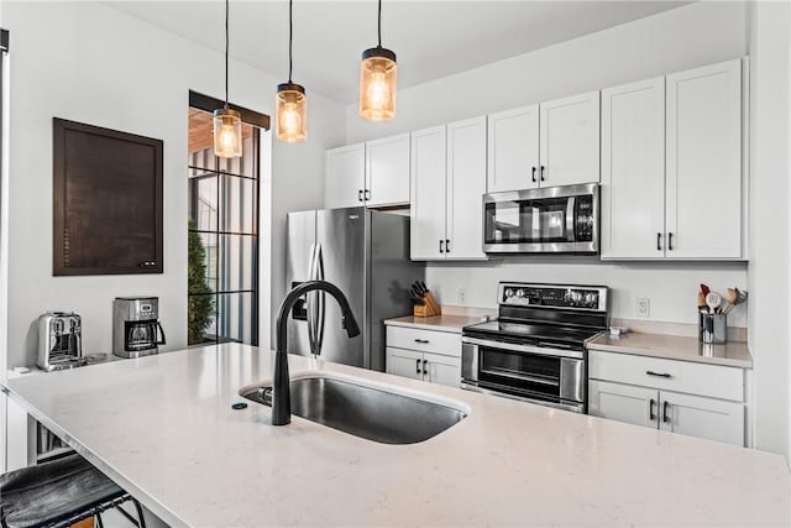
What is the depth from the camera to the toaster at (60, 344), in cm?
240.0
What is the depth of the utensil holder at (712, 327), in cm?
250.6
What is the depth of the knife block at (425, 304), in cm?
366.4
